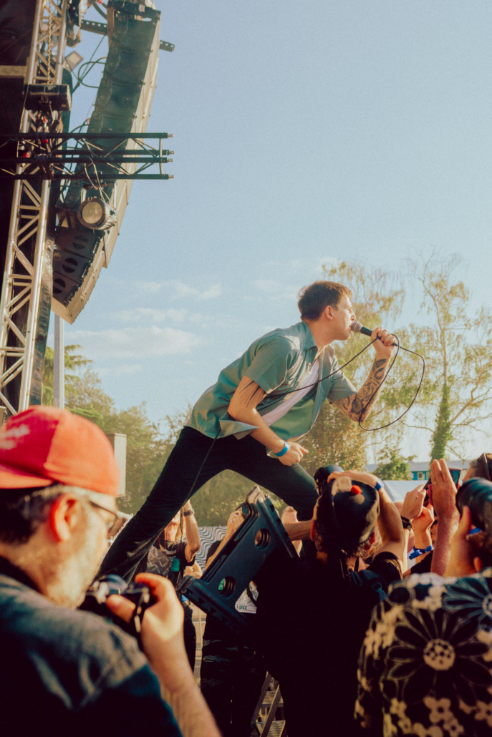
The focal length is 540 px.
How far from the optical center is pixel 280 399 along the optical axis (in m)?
3.10

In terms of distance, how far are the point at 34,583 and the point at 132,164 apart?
9.26m

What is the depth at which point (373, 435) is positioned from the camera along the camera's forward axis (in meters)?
20.5

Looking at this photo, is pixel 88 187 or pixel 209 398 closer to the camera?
pixel 209 398

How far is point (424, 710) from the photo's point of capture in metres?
1.08

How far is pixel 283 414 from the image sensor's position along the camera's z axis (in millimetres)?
3180

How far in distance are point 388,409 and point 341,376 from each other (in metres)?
18.3

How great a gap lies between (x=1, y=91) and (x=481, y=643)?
917 cm

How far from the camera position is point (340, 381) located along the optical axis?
354 cm

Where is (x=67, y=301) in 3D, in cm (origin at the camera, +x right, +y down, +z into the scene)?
(-323, -121, 970)

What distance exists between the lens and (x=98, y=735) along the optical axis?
0.64 m

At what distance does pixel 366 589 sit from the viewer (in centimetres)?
159

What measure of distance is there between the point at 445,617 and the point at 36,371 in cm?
734

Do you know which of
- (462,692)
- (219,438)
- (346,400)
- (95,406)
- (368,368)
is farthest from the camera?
(95,406)

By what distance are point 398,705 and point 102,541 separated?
2.34ft

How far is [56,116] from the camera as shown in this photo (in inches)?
307

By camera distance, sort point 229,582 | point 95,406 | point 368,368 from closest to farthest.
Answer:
point 229,582
point 368,368
point 95,406

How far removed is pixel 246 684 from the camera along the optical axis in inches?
83.5

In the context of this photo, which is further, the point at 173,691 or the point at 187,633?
the point at 187,633

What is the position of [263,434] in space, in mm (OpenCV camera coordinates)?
(91, 350, 2830)

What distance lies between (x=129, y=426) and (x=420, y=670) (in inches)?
1416

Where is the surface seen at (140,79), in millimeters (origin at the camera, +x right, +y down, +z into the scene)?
(-1726, -4705, 8719)

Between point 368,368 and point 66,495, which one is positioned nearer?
point 66,495
